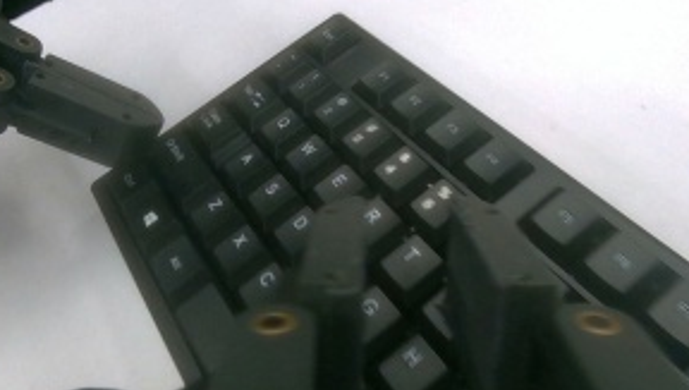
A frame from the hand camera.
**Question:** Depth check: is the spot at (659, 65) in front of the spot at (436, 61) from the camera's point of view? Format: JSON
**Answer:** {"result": true}

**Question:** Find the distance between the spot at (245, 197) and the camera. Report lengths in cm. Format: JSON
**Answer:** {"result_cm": 18.3}

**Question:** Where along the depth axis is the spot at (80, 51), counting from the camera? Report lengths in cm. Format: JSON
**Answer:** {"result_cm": 29.5}

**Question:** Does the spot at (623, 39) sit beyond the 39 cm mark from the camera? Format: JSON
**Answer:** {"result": false}

